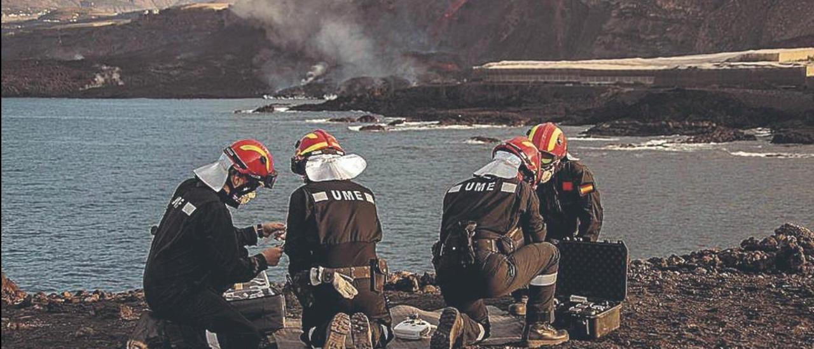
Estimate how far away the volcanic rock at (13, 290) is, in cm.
1174.2
